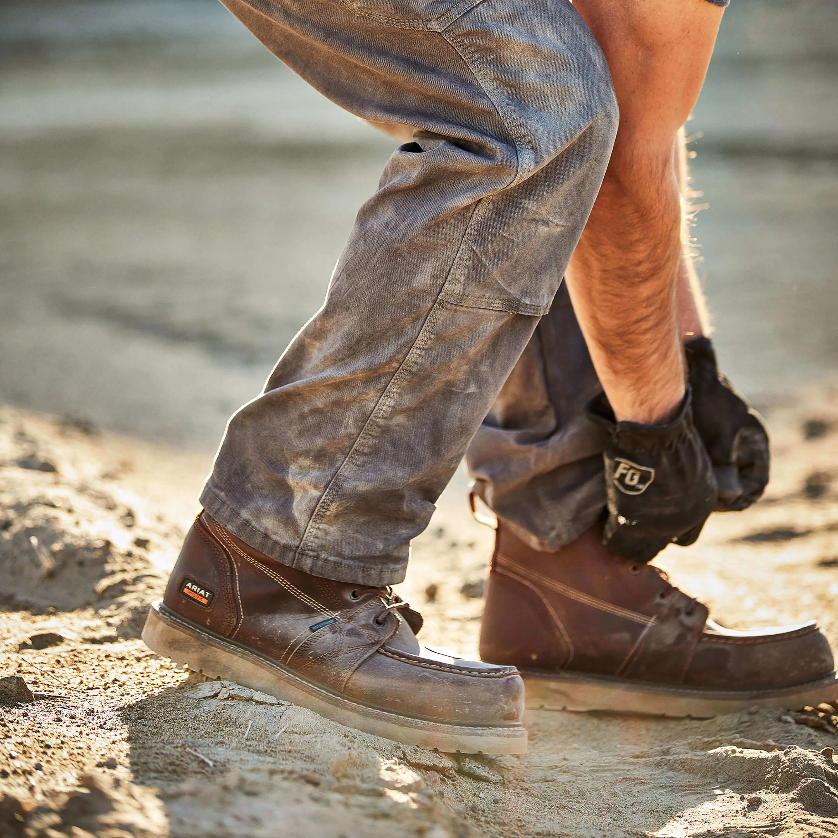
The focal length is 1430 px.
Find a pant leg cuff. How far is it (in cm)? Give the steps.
Location: (293, 553)
Edges: (201, 504), (397, 583)
Size in pixels = sqrt((397 - 201)^2 + (583 - 504)^2) = 211 px
True size ≈ 15.7 cm
Distance = focal length * true size / size in pixels = 1430 * 15.7 / 211 = 106.4 cm
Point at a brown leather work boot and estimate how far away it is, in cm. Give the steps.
Location: (327, 649)
Edges: (169, 582), (525, 730)
Size in pixels = sqrt((525 - 169)^2 + (730 - 582)^2) = 386 px
True size ≈ 28.9 cm
Distance = focal length * true size / size in pixels = 1430 * 28.9 / 386 = 107.1 cm
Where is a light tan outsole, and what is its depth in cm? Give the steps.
Location: (313, 695)
Edges: (142, 632), (521, 752)
Size in pixels = sqrt((521 - 142)^2 + (752 - 632)^2) = 398 px
True size ≈ 29.8 cm
Distance = focal length * true size / size in pixels = 1430 * 29.8 / 398 = 107.1 cm
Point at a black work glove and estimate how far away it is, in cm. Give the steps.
Location: (727, 430)
Edges: (697, 338), (751, 502)
Size in pixels = sqrt((751 - 697)^2 + (502 - 338)^2) = 173 px
True size ≈ 15.5 cm
Distance = focal length * true size / size in pixels = 1430 * 15.5 / 173 = 128.1 cm
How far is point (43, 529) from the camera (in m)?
1.41
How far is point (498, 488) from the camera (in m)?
1.26
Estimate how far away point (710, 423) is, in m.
1.28
